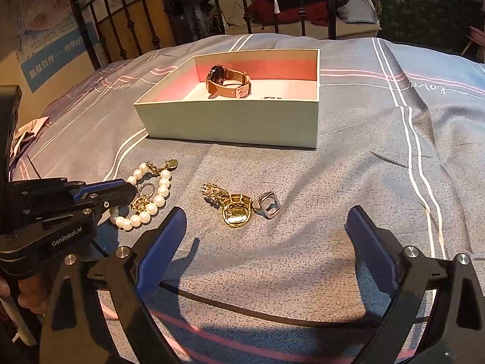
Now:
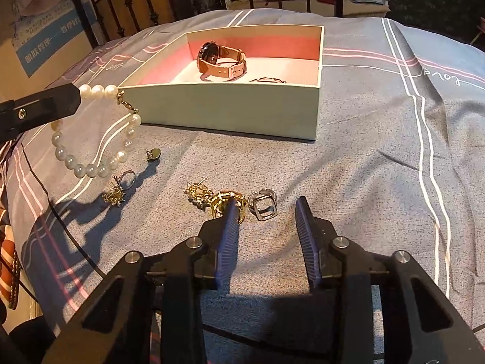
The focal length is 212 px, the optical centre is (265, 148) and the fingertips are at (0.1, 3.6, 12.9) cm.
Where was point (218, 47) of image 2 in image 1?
[225, 70]
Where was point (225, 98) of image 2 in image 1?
[236, 113]
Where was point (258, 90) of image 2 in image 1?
[265, 106]
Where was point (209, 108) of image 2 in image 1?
[222, 123]
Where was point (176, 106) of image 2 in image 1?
[190, 121]
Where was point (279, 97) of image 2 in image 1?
[283, 111]
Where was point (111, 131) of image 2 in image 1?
[127, 144]
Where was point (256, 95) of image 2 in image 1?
[263, 109]
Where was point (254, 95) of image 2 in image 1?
[261, 109]
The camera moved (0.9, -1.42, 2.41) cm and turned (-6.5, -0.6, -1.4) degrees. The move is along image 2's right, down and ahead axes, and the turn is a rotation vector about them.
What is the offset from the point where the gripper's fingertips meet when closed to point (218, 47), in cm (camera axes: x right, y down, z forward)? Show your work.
Same point in image 1: (225, 70)
Lens distortion: too large to triangulate
Depth by eye ≈ 25.3 cm
Right of the camera ≈ -6.1 cm
Down from the camera ≈ -13.3 cm
From the fingertips = (right, down, depth) - fingertips = (-6.1, -13.3, 25.3) - (0.1, 3.6, 12.9) = (-6.2, -16.9, 12.4) cm
Between the fingers? no
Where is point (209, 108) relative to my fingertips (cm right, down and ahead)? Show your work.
Same point in image 1: (222, 123)
Lens distortion: too large to triangulate
Depth by eye ≈ 16.3 cm
Right of the camera ≈ -4.5 cm
Down from the camera ≈ -3.1 cm
From the fingertips = (right, down, depth) - fingertips = (-4.5, -3.1, 16.3) - (0.1, 3.6, 12.9) = (-4.6, -6.7, 3.4) cm
Between the fingers? no
